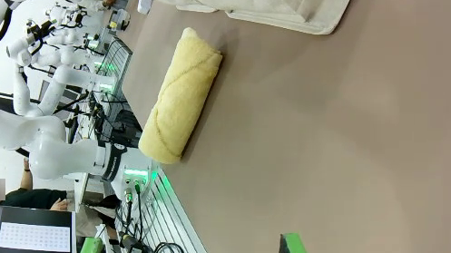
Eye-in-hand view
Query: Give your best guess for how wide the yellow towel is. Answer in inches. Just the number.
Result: 3.0
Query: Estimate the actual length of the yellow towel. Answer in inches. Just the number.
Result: 8.6
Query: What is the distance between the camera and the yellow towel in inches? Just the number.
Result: 20.5
